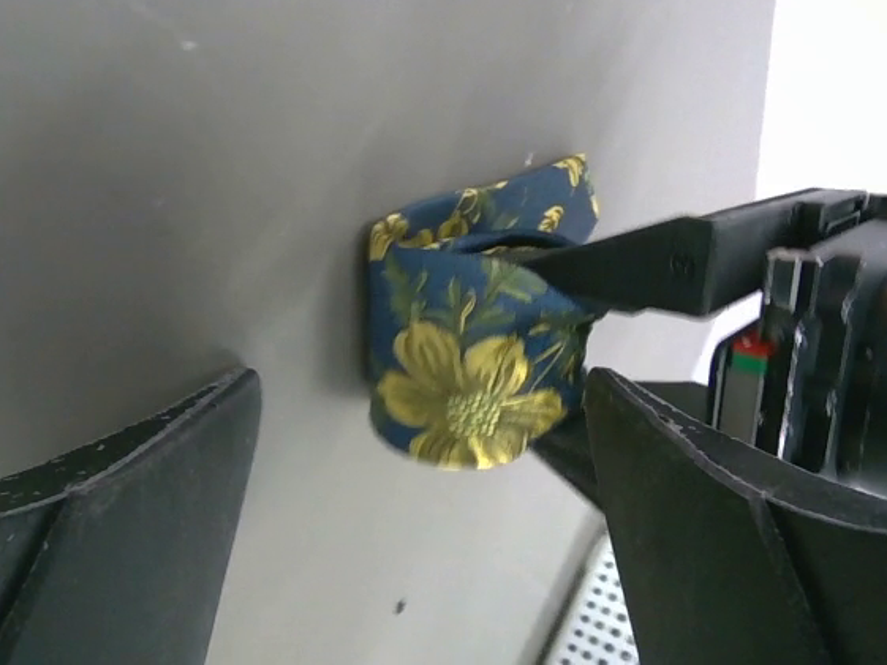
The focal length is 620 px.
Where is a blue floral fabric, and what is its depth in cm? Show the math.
Pixel: (476, 345)
Edges: (370, 311), (588, 311)
Size in pixels = 588 - 370 = 218 px
Physical size: about 5.8 cm
Distance from the camera = focal length * physical size / size in pixels = 620 * 5.8 / 218 = 16.5 cm
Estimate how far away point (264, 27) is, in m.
0.130
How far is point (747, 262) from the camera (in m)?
0.149
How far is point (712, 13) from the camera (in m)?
0.391
